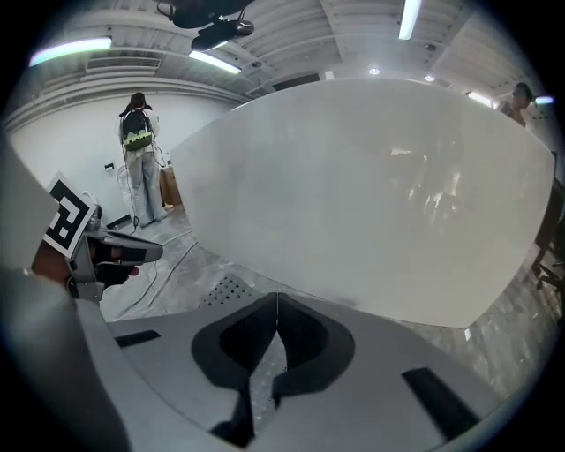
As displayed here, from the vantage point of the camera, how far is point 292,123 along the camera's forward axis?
0.791 ft

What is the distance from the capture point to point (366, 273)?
29.2 cm

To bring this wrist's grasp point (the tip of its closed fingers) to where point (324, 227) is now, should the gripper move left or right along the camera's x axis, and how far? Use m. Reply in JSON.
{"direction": "right", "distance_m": 0.111}

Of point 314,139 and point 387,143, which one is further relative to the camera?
point 314,139

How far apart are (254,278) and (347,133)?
1.754 ft

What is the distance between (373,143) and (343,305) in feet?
1.42

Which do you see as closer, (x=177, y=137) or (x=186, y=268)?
(x=186, y=268)

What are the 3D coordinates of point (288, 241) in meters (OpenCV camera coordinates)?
(0.022, 0.037, 0.380)

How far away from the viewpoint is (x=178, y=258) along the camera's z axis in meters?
0.65

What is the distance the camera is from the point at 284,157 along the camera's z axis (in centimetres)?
28.4

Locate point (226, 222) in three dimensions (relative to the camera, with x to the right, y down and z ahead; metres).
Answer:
(-0.209, -0.025, 0.493)

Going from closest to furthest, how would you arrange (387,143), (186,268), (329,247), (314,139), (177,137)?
1. (387,143)
2. (314,139)
3. (329,247)
4. (186,268)
5. (177,137)

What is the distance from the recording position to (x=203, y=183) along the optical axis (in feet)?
1.54

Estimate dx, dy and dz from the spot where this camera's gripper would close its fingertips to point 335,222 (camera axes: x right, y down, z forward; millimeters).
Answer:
(132, -68, 183)

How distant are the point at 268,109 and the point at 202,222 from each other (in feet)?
1.82

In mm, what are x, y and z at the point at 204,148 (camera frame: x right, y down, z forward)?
(-269, -282, 393)

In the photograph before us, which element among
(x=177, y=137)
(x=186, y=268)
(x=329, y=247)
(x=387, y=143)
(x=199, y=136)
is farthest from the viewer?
(x=177, y=137)

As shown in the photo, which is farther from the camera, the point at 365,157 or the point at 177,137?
the point at 177,137

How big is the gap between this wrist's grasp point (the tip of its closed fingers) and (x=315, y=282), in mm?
323

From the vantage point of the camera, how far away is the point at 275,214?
363 millimetres

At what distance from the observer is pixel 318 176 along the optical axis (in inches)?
10.52

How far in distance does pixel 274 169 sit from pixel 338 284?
1.170ft

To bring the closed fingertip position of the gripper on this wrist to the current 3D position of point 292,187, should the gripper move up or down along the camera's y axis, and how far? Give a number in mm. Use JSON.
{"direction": "up", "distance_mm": 150}

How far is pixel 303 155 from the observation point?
263mm

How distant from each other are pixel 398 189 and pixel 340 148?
13.6 cm

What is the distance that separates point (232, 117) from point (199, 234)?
0.59 metres

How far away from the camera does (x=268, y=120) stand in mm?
260
